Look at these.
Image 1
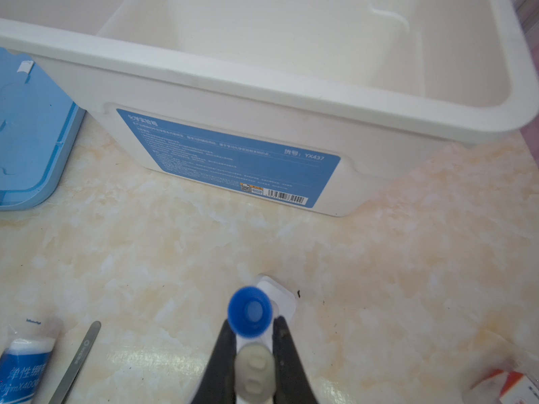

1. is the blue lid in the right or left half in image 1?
left
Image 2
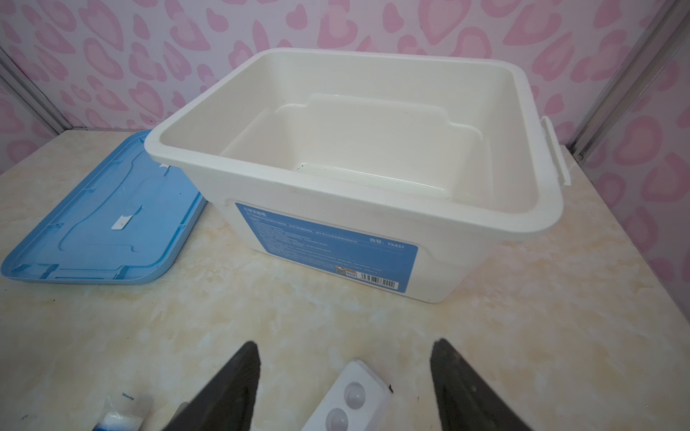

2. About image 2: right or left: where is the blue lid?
left
